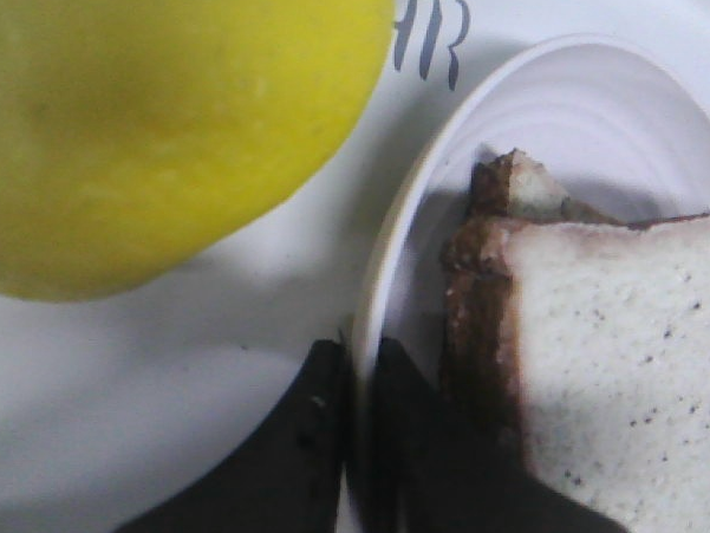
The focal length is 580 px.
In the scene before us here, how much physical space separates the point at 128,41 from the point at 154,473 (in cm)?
8.8

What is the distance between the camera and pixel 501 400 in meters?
0.125

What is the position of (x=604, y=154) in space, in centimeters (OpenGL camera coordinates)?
(8.6, 3.9, -19.9)

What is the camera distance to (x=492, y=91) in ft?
0.471

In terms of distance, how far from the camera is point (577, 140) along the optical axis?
0.626ft

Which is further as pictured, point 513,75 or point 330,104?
point 513,75

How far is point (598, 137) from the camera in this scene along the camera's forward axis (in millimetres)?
194

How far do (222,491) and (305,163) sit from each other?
4.9 cm

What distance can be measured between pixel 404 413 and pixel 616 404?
2.81 inches

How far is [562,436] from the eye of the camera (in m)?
0.129

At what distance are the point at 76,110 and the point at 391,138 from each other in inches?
4.33

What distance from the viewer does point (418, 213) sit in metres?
0.158

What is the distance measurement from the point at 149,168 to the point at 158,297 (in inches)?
2.09

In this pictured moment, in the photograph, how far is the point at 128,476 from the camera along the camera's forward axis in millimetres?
119

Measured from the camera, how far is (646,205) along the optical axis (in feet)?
0.700

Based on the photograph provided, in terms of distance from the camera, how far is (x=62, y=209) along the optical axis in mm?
79

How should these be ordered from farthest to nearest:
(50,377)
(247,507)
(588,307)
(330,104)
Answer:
1. (588,307)
2. (50,377)
3. (330,104)
4. (247,507)

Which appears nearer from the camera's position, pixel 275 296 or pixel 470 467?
pixel 470 467

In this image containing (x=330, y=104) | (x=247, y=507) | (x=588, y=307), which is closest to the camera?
(x=247, y=507)

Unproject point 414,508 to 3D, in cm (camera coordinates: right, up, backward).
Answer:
(0.7, -2.9, -7.1)

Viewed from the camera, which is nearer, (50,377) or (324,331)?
(50,377)

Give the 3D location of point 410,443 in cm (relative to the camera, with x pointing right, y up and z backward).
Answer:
(0.7, -2.4, -8.0)
